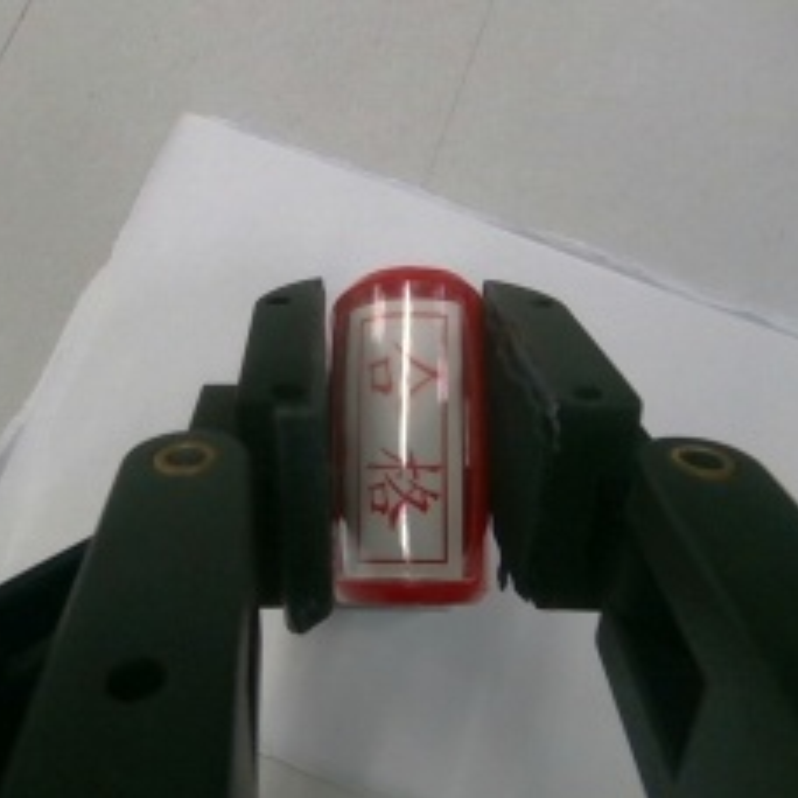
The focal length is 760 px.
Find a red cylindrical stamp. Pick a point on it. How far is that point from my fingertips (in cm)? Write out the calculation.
Where the fingertips would meet: pixel (383, 387), depth ≈ 10.8 cm
Red cylindrical stamp: pixel (407, 313), depth ≈ 10.6 cm
Forward = object depth - fingertip depth = 10.6 - 10.8 = -0.2 cm
Right of the fingertips ≈ 0.3 cm
Down from the fingertips ≈ -1.0 cm
Straight-line distance = √(forward² + right² + down²) = √((-0.2)² + 0.3² + (-1.0)²) = 1.1 cm
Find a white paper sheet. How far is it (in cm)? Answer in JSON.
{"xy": [435, 708], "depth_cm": 13.2}
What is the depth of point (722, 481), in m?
0.08
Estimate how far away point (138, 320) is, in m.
0.14
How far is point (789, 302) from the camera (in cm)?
15.5
